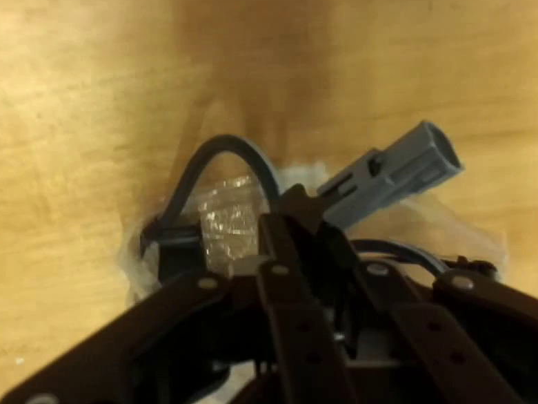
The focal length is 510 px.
The length of the grey connector is about 0.042 meters.
The camera sees the grey connector at a depth of 0.150 meters.
From the image, the width of the grey connector is estimated at 0.018 meters.
